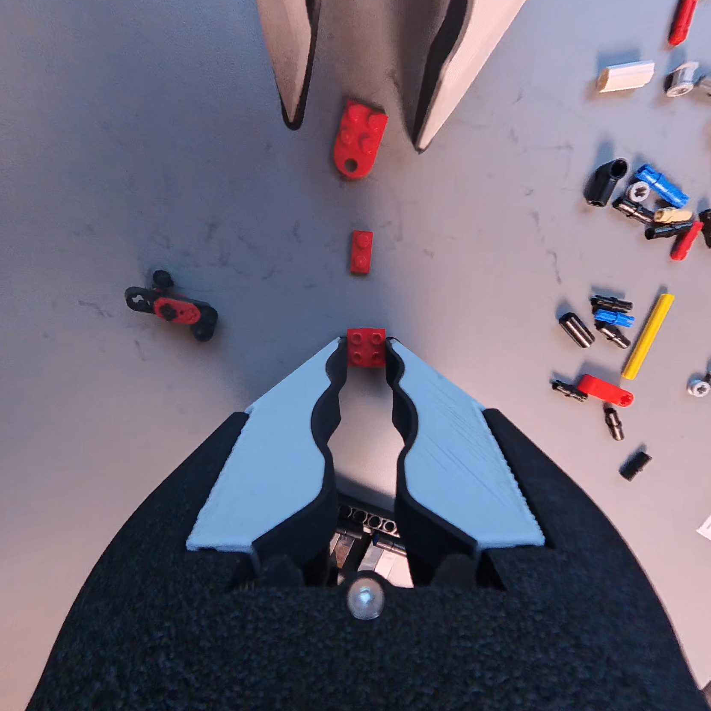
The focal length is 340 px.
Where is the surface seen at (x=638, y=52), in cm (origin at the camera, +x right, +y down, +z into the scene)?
(10.6, -11.2, 13.0)

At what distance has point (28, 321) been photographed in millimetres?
155

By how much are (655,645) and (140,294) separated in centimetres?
16.3

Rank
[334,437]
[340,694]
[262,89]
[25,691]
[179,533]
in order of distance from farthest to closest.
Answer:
[25,691]
[334,437]
[262,89]
[179,533]
[340,694]

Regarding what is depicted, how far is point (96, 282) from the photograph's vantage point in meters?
0.152

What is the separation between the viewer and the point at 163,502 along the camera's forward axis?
0.231 ft

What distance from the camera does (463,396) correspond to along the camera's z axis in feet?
0.327

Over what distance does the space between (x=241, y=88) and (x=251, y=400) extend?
122mm

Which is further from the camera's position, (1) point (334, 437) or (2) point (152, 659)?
(1) point (334, 437)

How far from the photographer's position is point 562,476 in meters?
0.073

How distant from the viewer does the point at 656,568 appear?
0.589 ft

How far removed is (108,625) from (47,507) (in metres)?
0.173

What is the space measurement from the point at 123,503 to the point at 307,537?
155 mm

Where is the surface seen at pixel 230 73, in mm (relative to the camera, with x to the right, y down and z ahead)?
(-45, -102, 135)

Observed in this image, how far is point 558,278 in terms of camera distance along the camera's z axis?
0.486 ft

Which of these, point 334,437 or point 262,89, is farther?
point 334,437

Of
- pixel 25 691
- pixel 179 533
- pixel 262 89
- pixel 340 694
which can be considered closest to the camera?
pixel 340 694

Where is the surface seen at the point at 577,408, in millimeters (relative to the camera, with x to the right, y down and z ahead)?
(108, 26, 161)

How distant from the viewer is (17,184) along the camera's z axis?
0.472ft

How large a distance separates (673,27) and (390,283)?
5.30 inches

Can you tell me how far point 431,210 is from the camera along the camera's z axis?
14.4 centimetres

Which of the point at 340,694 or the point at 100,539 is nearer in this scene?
the point at 340,694

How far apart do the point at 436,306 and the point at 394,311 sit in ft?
0.062
